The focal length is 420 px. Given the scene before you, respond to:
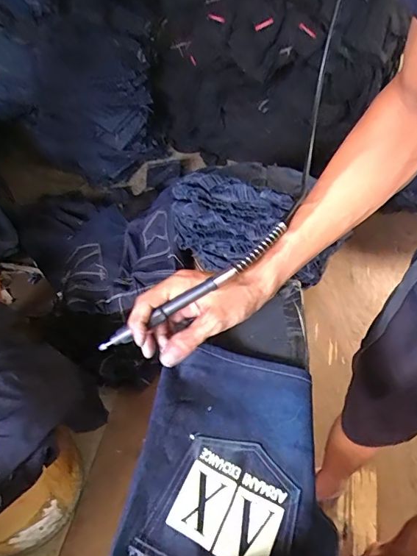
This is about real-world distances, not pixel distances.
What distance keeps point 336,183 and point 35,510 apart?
99.7 cm

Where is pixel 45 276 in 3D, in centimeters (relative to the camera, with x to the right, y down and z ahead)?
(-68.5, -0.4, 176.9)

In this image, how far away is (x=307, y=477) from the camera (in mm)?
390

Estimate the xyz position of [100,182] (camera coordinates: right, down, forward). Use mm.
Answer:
(-523, -462, 2048)

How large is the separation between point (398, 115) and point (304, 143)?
2.150 m

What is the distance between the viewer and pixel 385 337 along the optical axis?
23.71 inches

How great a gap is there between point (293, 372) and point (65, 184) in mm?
1854

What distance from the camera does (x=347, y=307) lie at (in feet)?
5.510

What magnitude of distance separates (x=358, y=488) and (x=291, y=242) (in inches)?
42.11

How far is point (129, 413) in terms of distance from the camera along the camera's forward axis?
1.395 metres

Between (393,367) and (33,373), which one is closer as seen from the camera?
(393,367)

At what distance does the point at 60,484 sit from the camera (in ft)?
3.461

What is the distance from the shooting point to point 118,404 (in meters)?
1.378

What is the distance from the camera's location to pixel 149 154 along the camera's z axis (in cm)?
215.0

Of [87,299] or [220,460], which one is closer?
[220,460]

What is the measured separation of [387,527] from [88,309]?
3.855 feet

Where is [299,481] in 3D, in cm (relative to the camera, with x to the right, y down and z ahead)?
(8.4, 18.7, 38.7)

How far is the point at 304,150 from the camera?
2.492 metres

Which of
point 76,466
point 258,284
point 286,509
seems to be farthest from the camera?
point 76,466

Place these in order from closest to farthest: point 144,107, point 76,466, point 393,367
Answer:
point 393,367 → point 76,466 → point 144,107

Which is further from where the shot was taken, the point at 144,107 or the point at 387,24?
the point at 144,107

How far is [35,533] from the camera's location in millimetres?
1041

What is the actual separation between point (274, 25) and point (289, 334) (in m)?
1.559
